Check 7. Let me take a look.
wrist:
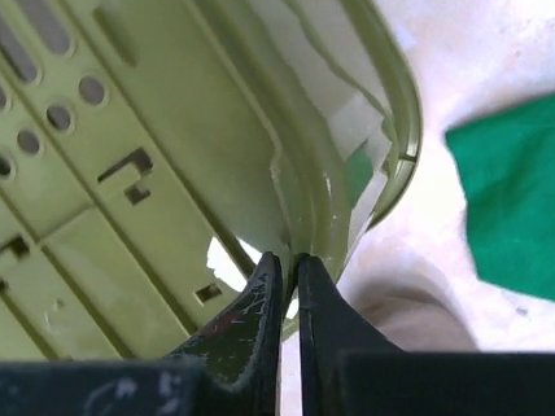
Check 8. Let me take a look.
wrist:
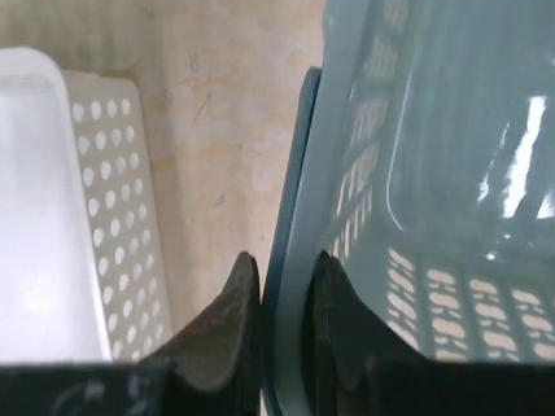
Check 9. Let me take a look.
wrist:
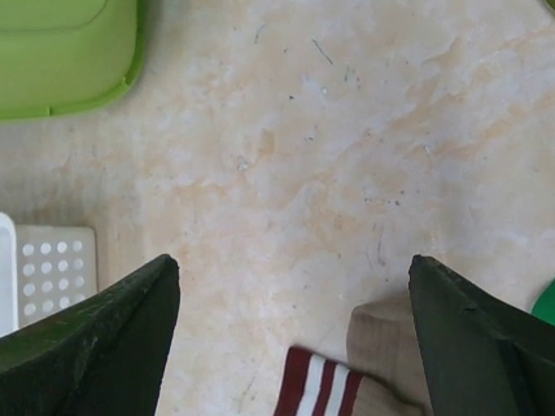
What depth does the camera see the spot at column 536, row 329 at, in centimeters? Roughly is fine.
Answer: Approximately 9 cm.
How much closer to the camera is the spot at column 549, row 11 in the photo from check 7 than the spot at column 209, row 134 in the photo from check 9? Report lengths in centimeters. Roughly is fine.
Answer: 16 cm.
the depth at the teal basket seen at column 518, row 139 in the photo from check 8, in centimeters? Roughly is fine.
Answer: Approximately 25 cm.
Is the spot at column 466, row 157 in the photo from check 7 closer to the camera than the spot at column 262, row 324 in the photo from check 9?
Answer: Yes.
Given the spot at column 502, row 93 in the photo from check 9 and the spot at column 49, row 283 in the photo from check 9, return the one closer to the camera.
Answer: The spot at column 502, row 93 in the photo from check 9.
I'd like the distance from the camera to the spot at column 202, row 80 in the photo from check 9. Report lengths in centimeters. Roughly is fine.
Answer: Approximately 40 cm.
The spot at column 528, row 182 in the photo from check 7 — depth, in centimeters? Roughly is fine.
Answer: Approximately 26 cm.
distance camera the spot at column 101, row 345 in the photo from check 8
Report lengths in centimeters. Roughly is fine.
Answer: Approximately 25 cm.
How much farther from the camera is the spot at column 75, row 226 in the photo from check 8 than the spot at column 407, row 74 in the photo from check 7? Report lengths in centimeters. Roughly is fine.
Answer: 6 cm.
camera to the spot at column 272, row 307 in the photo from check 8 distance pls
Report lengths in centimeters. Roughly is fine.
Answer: Approximately 11 cm.
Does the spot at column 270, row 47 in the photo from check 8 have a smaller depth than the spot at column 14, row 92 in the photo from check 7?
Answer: No.
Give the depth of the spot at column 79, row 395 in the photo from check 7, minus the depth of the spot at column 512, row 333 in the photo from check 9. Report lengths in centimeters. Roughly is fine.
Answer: -5 cm.
